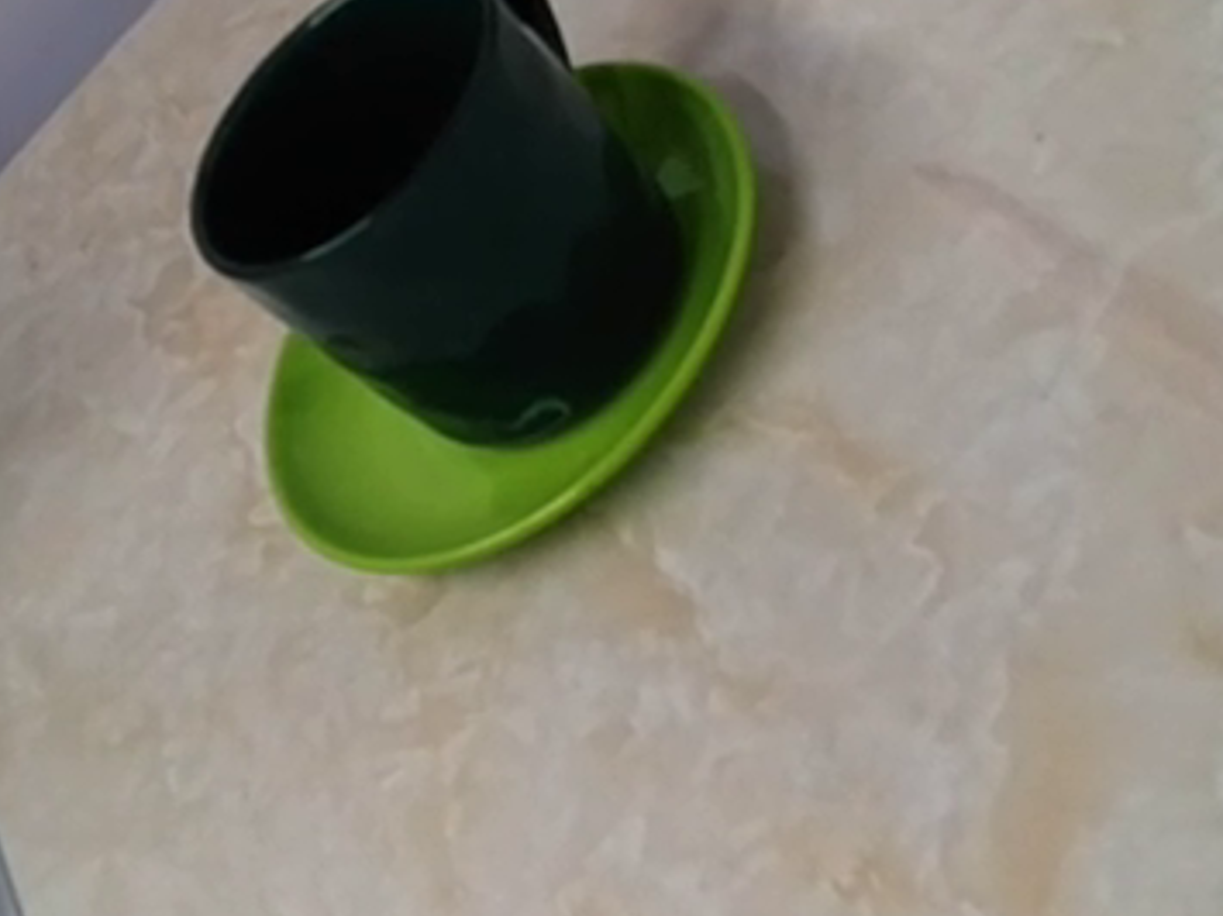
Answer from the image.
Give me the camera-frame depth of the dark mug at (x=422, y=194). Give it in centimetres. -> 35.3 cm
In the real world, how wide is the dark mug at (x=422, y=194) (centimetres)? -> 8.3 cm
